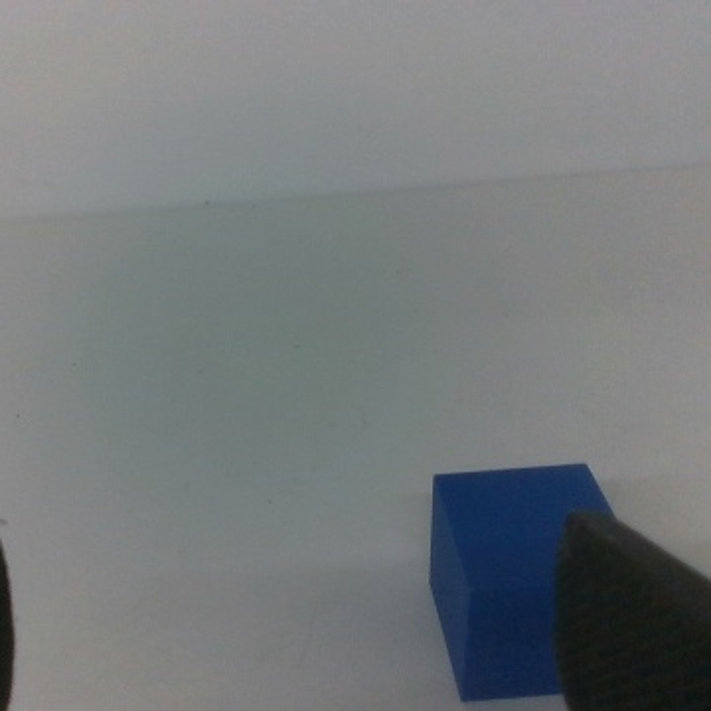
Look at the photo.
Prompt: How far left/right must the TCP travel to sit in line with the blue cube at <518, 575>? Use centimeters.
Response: Roughly 7.1 cm to the right.

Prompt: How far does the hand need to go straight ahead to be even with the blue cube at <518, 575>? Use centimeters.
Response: The blue cube at <518, 575>: 11.4 cm.

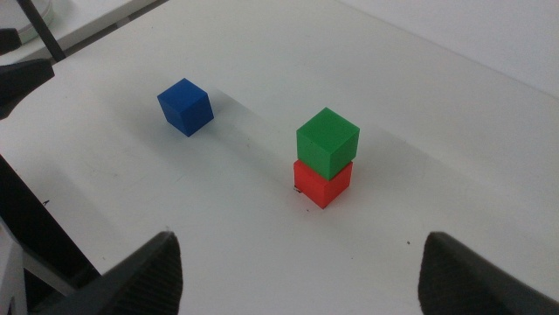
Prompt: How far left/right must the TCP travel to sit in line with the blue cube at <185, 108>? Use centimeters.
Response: Roughly 13.2 cm to the left.

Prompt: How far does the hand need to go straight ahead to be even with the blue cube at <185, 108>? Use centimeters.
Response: The blue cube at <185, 108>: 41.8 cm.

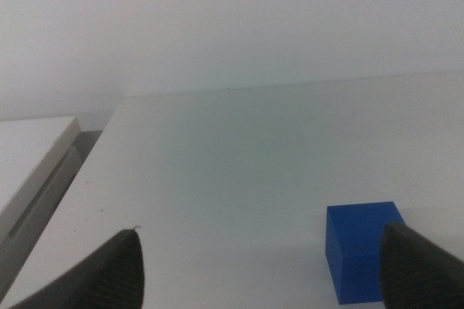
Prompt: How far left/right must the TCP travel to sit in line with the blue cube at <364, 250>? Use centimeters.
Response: Roughly 7.2 cm to the right.

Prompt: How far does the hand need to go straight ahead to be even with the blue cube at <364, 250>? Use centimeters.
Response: The blue cube at <364, 250>: 11.4 cm.

